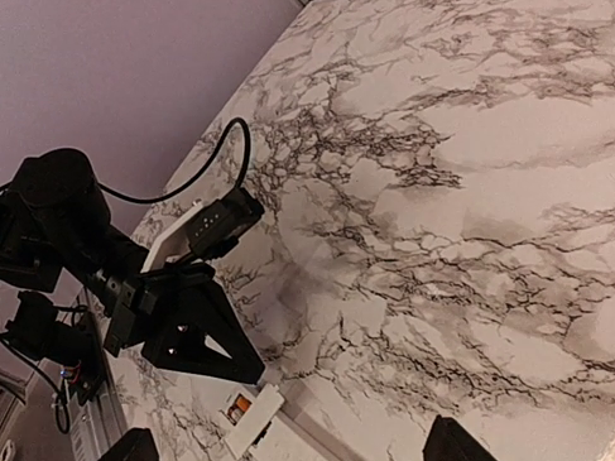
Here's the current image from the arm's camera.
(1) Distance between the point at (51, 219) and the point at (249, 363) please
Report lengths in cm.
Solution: 17.3
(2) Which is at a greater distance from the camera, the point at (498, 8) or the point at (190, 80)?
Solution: point at (190, 80)
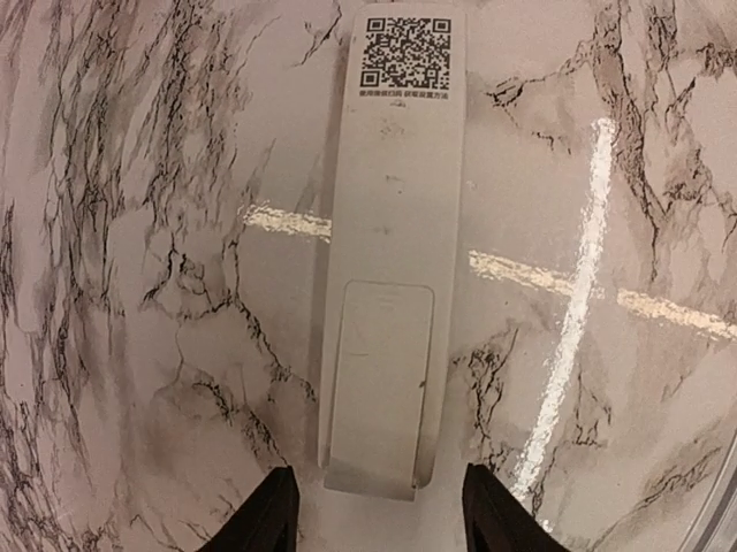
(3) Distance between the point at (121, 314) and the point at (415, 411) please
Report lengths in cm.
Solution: 12.9
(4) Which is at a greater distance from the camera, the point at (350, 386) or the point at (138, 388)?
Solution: point at (138, 388)
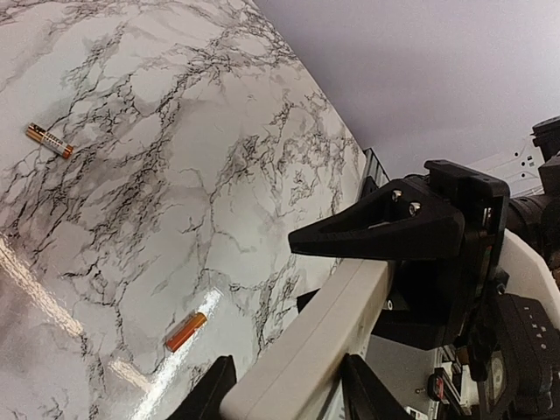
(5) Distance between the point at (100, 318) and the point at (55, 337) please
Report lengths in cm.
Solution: 3.8
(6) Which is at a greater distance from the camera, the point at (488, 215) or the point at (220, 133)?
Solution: point at (220, 133)
